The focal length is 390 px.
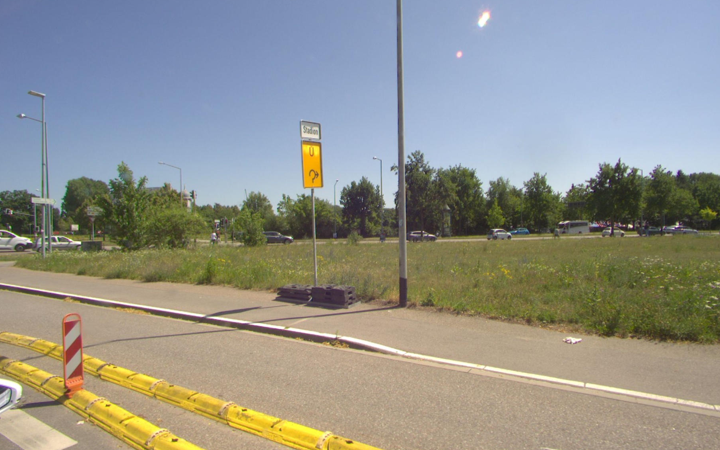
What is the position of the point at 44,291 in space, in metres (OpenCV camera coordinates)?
(-8.45, 1.70, 10.57)

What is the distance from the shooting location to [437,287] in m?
8.94

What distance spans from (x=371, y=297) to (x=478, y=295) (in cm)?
213

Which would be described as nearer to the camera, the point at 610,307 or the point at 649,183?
the point at 610,307

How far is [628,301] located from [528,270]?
539 cm

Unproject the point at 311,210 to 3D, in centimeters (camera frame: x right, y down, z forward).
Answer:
(-857, -252, 6901)

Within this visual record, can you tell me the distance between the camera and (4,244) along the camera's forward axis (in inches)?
1347

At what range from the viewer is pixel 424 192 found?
1795 inches

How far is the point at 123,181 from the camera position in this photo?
24753 mm

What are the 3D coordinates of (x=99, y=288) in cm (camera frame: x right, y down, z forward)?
(-699, 164, 1057)

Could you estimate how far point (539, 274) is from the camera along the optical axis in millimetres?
10894

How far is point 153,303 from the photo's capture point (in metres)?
8.27

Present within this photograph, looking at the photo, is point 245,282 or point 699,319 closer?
point 699,319

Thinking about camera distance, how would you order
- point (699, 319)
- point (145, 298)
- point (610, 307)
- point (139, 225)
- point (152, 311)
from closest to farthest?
point (699, 319)
point (610, 307)
point (152, 311)
point (145, 298)
point (139, 225)

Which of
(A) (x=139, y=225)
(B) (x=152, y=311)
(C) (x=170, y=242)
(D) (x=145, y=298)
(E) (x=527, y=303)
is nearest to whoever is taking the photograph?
(E) (x=527, y=303)

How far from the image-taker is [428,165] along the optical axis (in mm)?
47810

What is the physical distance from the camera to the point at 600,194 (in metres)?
54.9

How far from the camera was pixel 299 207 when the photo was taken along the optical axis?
2677 inches

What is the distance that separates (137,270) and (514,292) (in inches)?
465

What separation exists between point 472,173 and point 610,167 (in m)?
24.8

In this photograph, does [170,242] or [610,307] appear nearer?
[610,307]

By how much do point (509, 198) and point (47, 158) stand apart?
7354 centimetres

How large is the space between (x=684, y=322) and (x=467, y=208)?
246 feet
